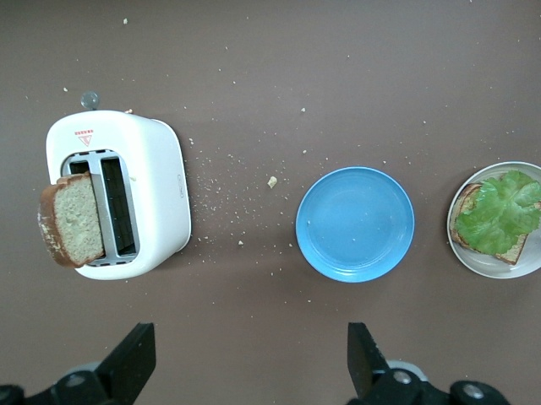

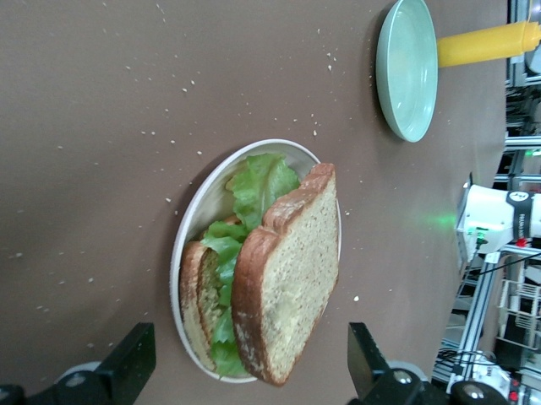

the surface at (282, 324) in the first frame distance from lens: 0.60 m.
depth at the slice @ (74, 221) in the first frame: 0.38 m.
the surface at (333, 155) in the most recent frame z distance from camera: 0.37 m.
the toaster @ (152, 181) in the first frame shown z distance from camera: 0.42 m.
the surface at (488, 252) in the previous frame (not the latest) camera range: 0.53 m.
